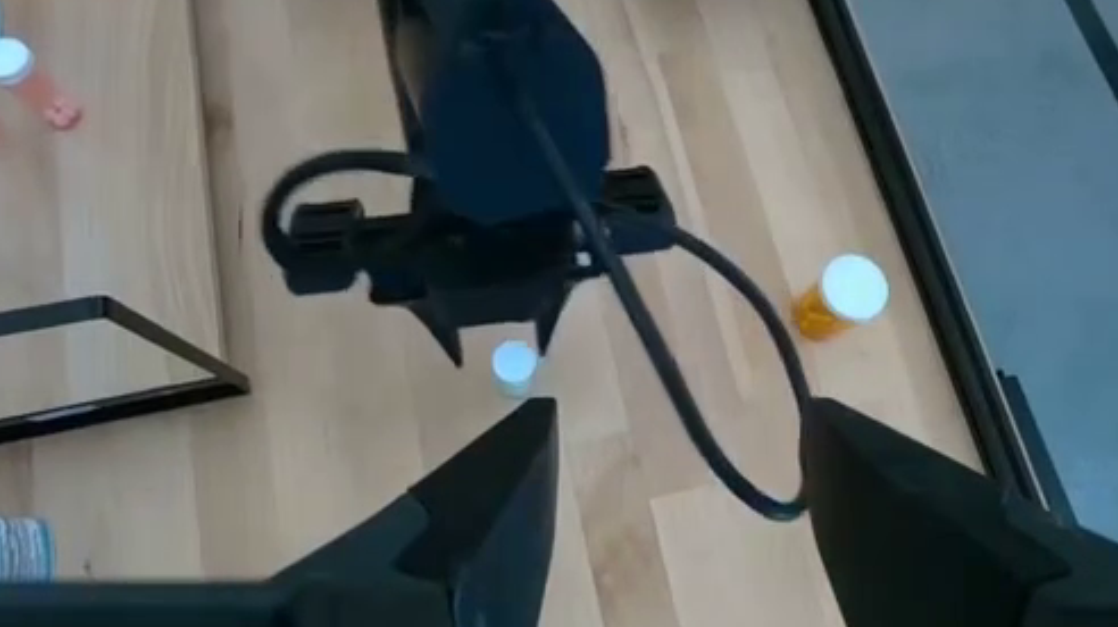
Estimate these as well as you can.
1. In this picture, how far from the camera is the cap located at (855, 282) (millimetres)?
486 millimetres.
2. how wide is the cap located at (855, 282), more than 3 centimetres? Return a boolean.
True
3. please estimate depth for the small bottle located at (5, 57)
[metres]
0.420 metres.
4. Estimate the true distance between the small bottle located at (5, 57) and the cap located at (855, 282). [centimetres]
53.7 centimetres.
